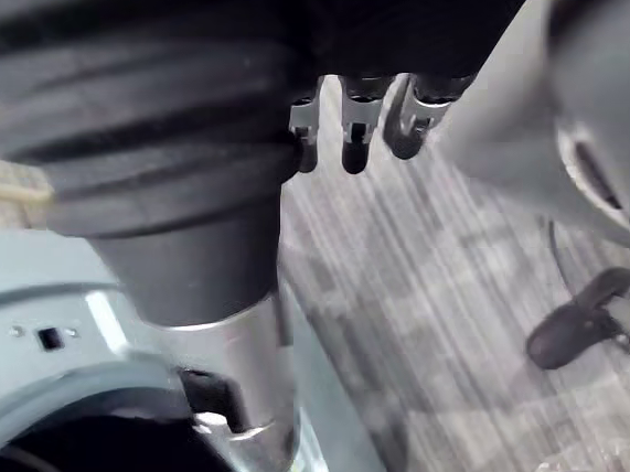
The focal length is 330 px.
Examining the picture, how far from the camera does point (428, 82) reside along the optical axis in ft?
0.342

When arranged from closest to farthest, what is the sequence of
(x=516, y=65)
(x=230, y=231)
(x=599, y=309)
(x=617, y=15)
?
(x=230, y=231), (x=617, y=15), (x=516, y=65), (x=599, y=309)

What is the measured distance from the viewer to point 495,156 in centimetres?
28.4

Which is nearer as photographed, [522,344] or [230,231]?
[230,231]

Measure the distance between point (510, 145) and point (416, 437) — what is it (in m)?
0.523

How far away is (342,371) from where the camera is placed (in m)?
0.609

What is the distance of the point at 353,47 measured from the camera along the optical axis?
0.070 metres

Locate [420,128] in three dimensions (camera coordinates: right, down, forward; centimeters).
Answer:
(4.5, -4.6, 14.6)

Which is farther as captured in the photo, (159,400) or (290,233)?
(290,233)

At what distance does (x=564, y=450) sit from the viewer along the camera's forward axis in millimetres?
508

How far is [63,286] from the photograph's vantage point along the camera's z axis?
10.05 inches

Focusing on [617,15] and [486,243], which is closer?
[617,15]

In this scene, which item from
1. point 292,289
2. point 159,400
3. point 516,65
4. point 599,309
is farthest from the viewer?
point 292,289

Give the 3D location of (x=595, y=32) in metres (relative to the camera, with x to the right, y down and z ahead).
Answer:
(0.107, -0.078, 0.132)

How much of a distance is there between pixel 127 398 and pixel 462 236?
0.503 metres

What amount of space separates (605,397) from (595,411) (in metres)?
0.026

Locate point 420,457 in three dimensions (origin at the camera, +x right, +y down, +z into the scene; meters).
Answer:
(0.180, 0.378, 0.570)

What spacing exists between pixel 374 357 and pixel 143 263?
594 millimetres

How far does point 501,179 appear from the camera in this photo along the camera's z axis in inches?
12.14

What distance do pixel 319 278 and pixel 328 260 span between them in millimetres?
38

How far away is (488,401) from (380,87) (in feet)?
1.916

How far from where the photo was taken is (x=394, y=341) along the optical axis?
58.3cm

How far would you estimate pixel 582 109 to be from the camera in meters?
0.162
